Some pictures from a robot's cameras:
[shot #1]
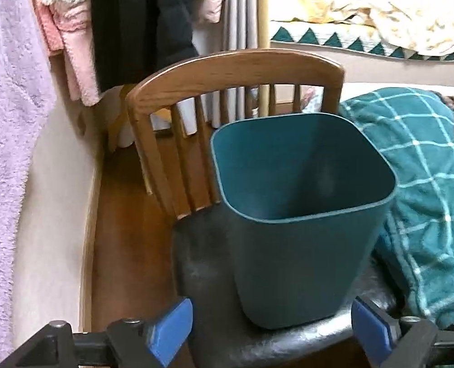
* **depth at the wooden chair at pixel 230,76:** 62.5 centimetres
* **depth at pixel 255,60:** 61.8 centimetres
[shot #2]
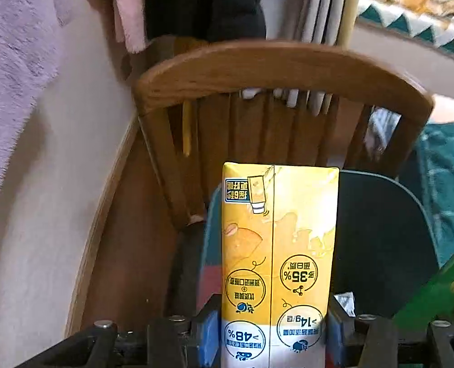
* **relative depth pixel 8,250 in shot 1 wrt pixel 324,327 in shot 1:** -11.5 centimetres
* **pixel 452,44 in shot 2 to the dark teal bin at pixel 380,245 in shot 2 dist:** 131.0 centimetres
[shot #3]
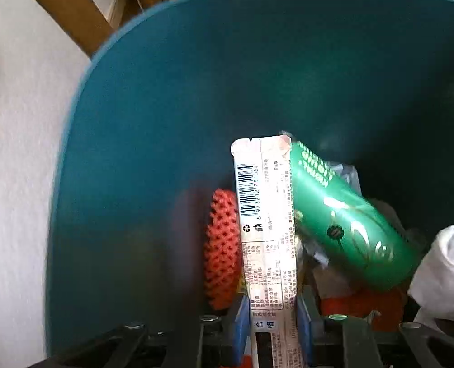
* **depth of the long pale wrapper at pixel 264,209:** 13.3 centimetres
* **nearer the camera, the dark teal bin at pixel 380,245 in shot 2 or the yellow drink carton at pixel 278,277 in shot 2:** The yellow drink carton
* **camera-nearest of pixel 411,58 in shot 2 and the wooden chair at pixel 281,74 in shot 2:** The wooden chair at pixel 281,74 in shot 2
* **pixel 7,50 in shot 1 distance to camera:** 47.0 centimetres
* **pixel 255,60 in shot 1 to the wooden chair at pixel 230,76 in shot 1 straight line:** 5.6 centimetres
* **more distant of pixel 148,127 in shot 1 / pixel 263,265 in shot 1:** Pixel 148,127 in shot 1
